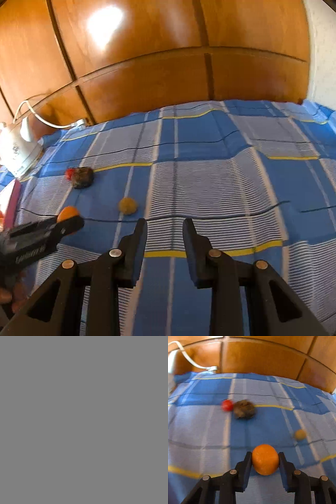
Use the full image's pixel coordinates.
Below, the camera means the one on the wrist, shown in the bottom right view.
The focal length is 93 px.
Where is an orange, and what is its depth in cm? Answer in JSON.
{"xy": [264, 461], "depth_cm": 10.1}
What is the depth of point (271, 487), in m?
0.116
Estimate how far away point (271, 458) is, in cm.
10.4
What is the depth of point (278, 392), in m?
0.287
